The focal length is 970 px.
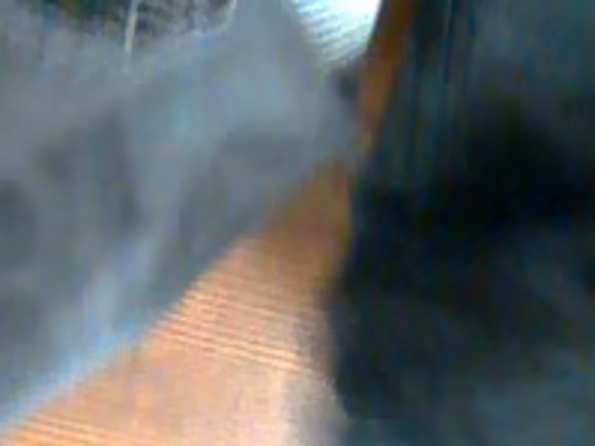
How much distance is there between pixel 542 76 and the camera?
0.606 feet

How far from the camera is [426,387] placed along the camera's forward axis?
18.9 centimetres

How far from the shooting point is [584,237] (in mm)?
189

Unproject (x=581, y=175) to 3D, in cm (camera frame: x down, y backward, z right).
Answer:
(-0.9, -19.0, 5.6)

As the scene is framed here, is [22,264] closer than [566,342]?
Yes

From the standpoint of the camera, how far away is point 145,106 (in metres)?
0.114

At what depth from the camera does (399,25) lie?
178 millimetres

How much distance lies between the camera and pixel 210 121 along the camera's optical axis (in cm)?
12.0

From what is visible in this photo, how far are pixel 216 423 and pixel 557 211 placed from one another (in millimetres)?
80

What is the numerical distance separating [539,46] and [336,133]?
0.064 metres

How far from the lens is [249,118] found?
125 millimetres

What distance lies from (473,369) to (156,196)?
0.090m

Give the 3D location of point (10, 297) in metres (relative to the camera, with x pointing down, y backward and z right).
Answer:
(0.009, -0.114, -0.033)

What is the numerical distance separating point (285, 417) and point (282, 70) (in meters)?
0.091

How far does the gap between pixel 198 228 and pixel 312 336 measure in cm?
7.6

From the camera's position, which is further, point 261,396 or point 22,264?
point 261,396

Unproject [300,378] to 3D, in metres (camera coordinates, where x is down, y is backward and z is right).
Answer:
(0.032, -0.196, 0.001)

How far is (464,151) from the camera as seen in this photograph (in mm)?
187

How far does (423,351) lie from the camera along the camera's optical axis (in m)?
0.188

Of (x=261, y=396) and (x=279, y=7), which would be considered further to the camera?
(x=261, y=396)
